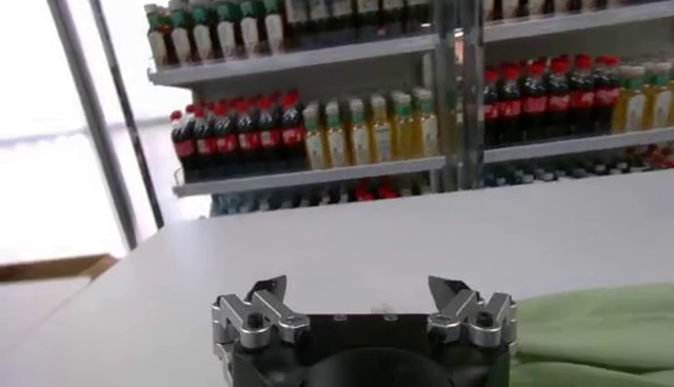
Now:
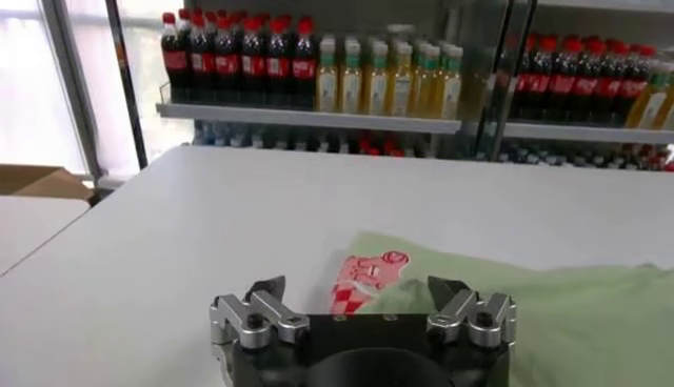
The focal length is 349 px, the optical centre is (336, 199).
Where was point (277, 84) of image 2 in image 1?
[272, 153]
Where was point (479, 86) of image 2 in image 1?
[453, 122]
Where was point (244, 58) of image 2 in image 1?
[240, 136]
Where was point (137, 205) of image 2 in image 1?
[128, 275]
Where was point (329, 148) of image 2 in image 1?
[329, 201]
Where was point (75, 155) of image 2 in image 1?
[117, 241]
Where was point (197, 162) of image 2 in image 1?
[183, 233]
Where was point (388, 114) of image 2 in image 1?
[375, 161]
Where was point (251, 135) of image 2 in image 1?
[258, 200]
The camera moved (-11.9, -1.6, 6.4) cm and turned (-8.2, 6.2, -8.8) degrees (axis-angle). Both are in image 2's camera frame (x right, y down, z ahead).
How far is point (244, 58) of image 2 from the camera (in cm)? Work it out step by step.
In image 1: (240, 136)
Lens distortion: small
Corrected for the turn = (240, 136) rotated by (8.2, -6.2, 8.8) degrees = (209, 61)
Shift in x = 209 − 244 = -35 px
Pixels from centre = 209 − 336 = -127 px
Depth = (focal length × move right − pixels from centre × move ahead) ÷ shift = (349 × (-11.9) − (-127) × 6.4) ÷ (-35) = (-4153.1 − (-812.8)) ÷ (-35) = -3340.3 ÷ (-35) = 95.4 cm
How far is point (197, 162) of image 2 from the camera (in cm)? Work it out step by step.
In image 1: (183, 233)
Lens distortion: small
Corrected for the turn = (183, 233) rotated by (8.2, -6.2, 8.8) degrees = (136, 155)
Shift in x = 136 − 197 = -61 px
Pixels from centre = 136 − 336 = -200 px
Depth = (focal length × move right − pixels from centre × move ahead) ÷ shift = (349 × (-11.9) − (-200) × 6.4) ÷ (-61) = (-4153.1 − (-1280)) ÷ (-61) = -2873.1 ÷ (-61) = 47.1 cm
